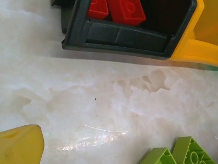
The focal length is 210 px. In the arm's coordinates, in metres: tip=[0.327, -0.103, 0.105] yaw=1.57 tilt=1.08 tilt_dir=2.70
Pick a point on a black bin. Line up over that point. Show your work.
Black bin: at (77, 33)
Spot straight below the gripper: (54, 148)
Error right in the picture ≈ -0.012 m (measured parallel to the ground, though from here the point appears right of the landing spot)
Error up in the picture ≈ 0.077 m
Picture right, in the arm's axes = (cos(yaw), sin(yaw)) = (cos(1.57), sin(1.57)) = (0.001, 1.000)
Picture up, in the arm's axes = (-sin(yaw), cos(yaw)) = (-1.000, 0.001)
Move = error right · picture right + error up · picture up = -0.012 · (0.001, 1.000) + 0.077 · (-1.000, 0.001) = (-0.077, -0.012) m
Goal = tip + move = (0.327, -0.103) + (-0.077, -0.012) = (0.250, -0.115) m
Distance to move = √((-0.077)² + (-0.012)²) = 0.078 m
Already lined up (within 0.02 m)? 0.078 ≥ 0.02, so no
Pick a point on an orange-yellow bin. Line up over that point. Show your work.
Orange-yellow bin: at (212, 11)
Spot straight below the gripper: (54, 148)
Error right in the picture ≈ 0.190 m
Error up in the picture ≈ 0.200 m
Picture right, in the arm's axes = (cos(yaw), sin(yaw)) = (cos(1.57), sin(1.57)) = (0.001, 1.000)
Picture up, in the arm's axes = (-sin(yaw), cos(yaw)) = (-1.000, 0.001)
Move = error right · picture right + error up · picture up = 0.190 · (0.001, 1.000) + 0.200 · (-1.000, 0.001) = (-0.200, 0.190) m
Goal = tip + move = (0.327, -0.103) + (-0.200, 0.190) = (0.127, 0.087) m
Distance to move = √((-0.200)² + 0.190²) = 0.276 m
Already lined up (within 0.02 m)? 0.276 ≥ 0.02, so no
